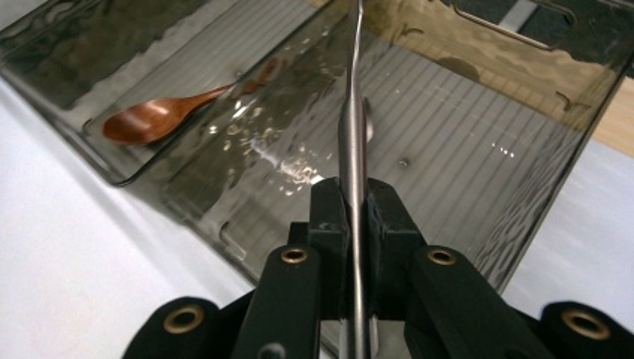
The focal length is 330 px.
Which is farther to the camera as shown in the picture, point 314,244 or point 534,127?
point 534,127

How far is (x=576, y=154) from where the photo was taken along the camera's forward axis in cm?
15.5

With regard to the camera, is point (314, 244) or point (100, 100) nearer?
point (314, 244)

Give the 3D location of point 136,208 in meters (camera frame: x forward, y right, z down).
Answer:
(0.248, -0.138, 0.022)

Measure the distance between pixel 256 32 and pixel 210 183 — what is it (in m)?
0.173

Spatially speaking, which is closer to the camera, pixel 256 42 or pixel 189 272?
pixel 189 272

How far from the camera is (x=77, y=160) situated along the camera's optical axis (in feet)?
0.898

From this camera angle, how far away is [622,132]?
229 millimetres

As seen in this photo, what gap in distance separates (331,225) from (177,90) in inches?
10.57

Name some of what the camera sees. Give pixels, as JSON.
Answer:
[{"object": "metal utensil", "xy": [352, 127]}]

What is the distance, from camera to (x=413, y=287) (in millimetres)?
69

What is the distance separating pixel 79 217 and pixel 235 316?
25.1 cm

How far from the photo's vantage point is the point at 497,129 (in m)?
0.248

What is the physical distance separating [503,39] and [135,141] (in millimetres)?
301

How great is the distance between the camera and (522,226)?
15.4cm

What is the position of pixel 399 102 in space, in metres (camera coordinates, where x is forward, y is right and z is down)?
(0.266, 0.068, -0.063)

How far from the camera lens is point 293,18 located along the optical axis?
0.318 meters

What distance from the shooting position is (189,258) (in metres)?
0.227
